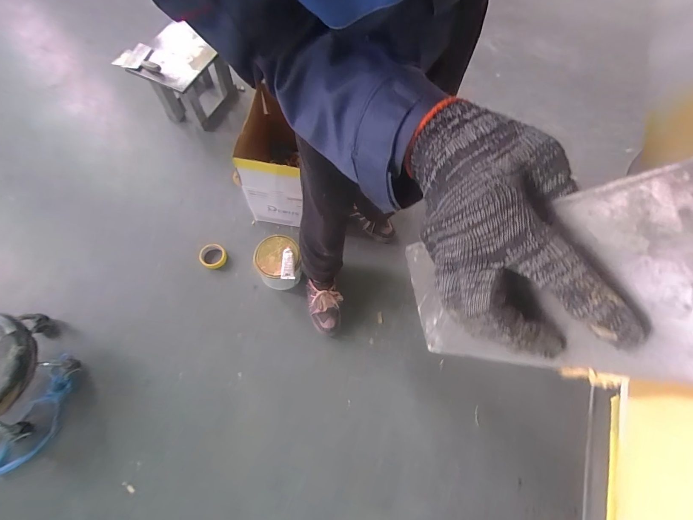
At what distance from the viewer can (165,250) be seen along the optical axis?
128.4cm

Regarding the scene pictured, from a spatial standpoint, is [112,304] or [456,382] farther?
[112,304]

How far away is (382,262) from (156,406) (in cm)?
92.6

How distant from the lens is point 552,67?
2182mm

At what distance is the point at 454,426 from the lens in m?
1.036

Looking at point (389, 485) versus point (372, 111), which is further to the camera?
point (389, 485)

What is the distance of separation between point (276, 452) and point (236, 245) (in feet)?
2.446

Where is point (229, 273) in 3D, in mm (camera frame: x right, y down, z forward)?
(-441, 51, 1197)

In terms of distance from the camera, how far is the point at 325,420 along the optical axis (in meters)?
1.027

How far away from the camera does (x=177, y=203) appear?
1351mm

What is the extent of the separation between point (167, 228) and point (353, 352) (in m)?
0.902

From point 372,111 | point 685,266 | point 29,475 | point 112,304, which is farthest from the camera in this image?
point 112,304

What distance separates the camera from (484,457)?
1.002 metres

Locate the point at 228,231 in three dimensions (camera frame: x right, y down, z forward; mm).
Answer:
(-477, -112, 1289)

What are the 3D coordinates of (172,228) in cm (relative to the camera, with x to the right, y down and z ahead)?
(-72.3, -12.9, 132.2)

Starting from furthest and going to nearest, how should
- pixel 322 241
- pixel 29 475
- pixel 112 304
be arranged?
1. pixel 112 304
2. pixel 29 475
3. pixel 322 241

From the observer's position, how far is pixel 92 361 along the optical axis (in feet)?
3.537

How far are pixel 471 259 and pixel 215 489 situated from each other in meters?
1.111

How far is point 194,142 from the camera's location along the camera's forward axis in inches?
56.88

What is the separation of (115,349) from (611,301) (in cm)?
140.5

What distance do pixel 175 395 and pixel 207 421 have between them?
14.1 cm

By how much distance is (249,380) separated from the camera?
1.066 metres
